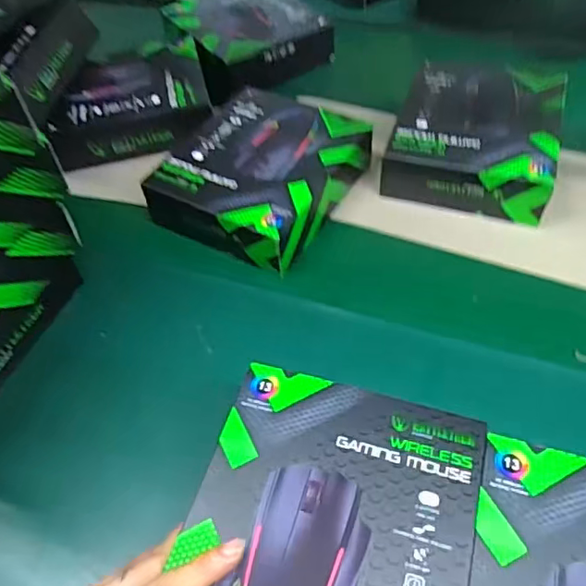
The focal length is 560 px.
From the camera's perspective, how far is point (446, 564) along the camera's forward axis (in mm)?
297

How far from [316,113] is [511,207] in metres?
0.214

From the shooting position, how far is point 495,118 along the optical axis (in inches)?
21.68

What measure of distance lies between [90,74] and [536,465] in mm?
628

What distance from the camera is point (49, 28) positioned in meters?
0.607

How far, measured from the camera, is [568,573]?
29.1cm

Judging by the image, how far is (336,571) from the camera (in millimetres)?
296

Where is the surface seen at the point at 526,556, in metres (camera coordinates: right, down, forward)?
(0.125, 0.142, 0.298)

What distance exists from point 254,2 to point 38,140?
1.522 feet

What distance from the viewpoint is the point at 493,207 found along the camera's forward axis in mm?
530

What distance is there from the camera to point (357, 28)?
79.7 centimetres

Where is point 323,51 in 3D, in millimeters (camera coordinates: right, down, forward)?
(40, -310, 712)

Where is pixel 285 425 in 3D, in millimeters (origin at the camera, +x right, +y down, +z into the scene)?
(-5, 84, 352)

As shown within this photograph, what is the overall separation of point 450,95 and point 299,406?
39.1cm

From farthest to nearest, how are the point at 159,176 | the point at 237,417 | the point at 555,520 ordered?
1. the point at 159,176
2. the point at 237,417
3. the point at 555,520

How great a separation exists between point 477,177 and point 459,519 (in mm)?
320

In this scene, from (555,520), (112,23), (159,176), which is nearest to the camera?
(555,520)

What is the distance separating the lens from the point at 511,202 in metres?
0.520

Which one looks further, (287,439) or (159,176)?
(159,176)

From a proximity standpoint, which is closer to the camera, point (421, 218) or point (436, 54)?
point (421, 218)

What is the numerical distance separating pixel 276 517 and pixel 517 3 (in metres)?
0.712

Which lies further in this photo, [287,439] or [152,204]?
[152,204]

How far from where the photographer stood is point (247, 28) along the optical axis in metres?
0.691
